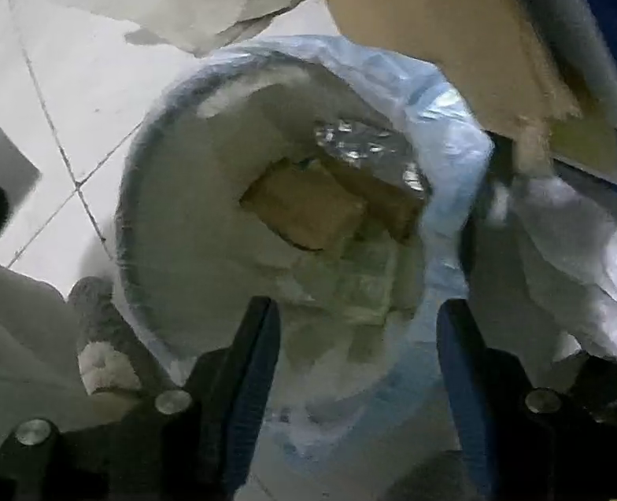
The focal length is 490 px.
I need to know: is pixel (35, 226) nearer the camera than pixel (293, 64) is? No
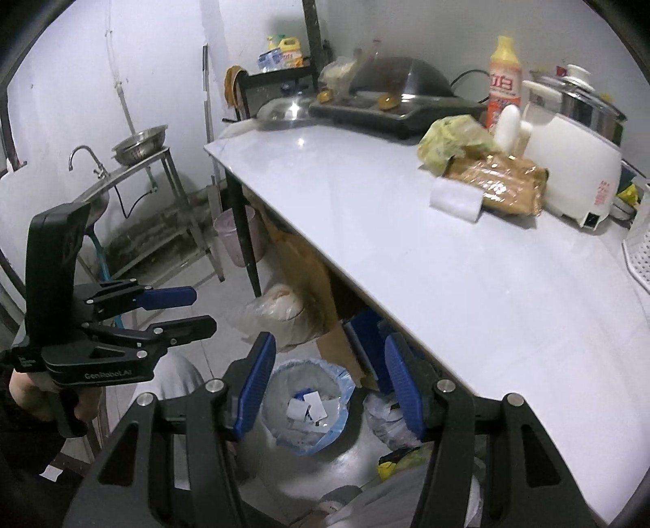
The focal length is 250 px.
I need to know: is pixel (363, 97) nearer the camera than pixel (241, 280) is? Yes
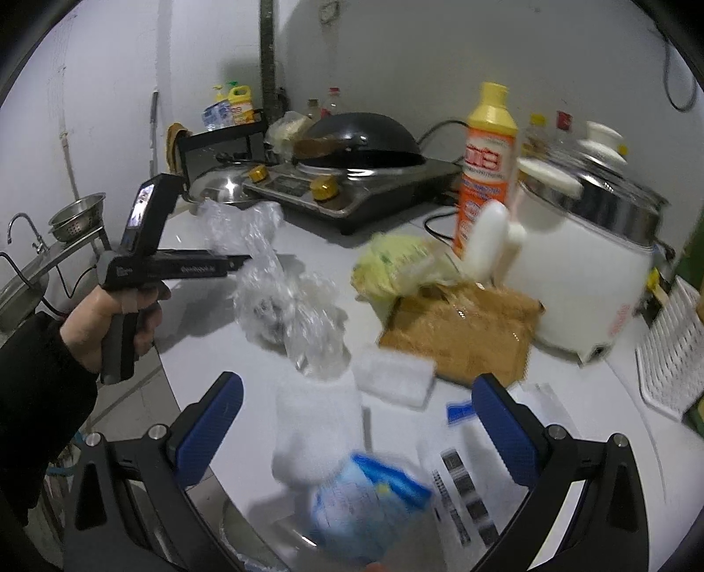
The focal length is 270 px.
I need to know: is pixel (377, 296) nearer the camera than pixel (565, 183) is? No
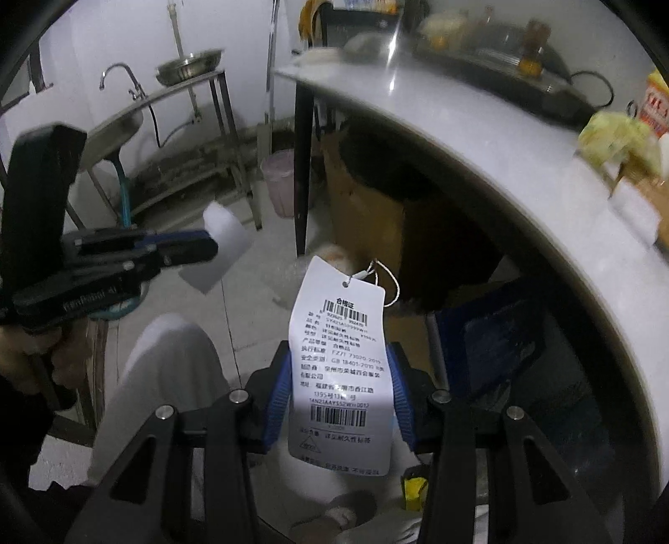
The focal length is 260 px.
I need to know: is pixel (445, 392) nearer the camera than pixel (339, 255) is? Yes
